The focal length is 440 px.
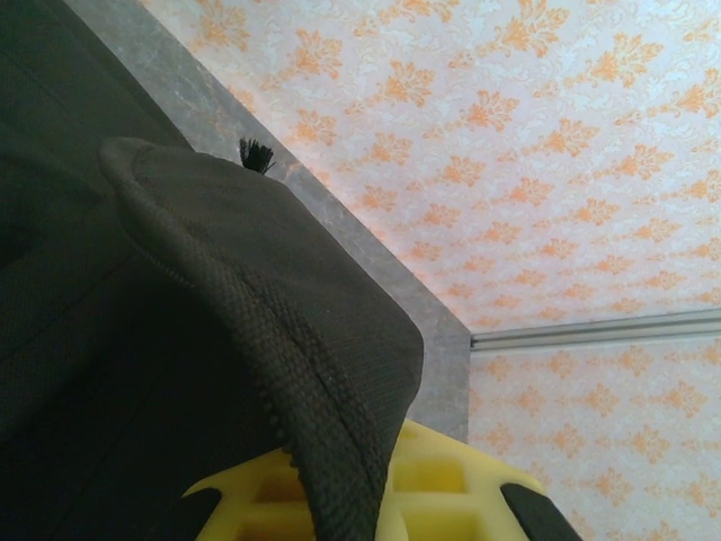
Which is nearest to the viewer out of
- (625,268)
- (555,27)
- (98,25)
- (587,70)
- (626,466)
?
(98,25)

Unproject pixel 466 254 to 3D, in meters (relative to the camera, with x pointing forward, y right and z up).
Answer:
(0.706, 0.178, 0.028)

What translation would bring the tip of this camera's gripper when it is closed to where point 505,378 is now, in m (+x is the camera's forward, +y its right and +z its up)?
(0.816, 0.308, -0.185)

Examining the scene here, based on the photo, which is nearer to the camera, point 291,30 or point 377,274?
point 291,30

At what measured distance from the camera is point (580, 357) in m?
0.844

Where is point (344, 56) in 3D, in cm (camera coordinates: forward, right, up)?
(43.5, -1.1, 21.2)

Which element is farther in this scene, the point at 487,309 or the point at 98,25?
the point at 487,309

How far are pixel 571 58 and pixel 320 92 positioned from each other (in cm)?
24.7

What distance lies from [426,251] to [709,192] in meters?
0.368

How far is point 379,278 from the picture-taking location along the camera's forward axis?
652mm

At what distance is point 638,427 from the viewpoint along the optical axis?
74.1cm

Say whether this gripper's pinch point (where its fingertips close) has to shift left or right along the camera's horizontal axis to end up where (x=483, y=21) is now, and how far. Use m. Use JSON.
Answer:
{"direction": "right", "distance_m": 0.112}

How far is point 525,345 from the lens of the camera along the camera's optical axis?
35.64 inches

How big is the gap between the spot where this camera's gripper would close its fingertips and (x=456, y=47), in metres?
0.411

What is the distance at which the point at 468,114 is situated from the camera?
1.555 ft

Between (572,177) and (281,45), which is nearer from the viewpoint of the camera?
(281,45)

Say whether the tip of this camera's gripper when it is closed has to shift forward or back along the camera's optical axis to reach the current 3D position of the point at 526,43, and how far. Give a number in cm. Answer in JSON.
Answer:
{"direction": "forward", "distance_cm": 30.4}

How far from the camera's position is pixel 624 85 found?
418 millimetres

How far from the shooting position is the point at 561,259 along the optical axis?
68.1cm

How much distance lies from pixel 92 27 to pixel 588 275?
71.3 cm

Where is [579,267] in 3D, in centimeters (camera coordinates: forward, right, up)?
(69.2, 35.2, 0.6)

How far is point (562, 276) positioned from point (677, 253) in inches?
6.22

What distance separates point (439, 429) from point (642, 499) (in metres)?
0.331

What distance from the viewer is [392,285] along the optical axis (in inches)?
26.84

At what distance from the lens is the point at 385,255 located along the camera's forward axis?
2.238ft

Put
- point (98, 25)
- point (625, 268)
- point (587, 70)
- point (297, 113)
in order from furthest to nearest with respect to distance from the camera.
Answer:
1. point (625, 268)
2. point (297, 113)
3. point (587, 70)
4. point (98, 25)

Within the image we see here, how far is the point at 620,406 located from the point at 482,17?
0.696 metres
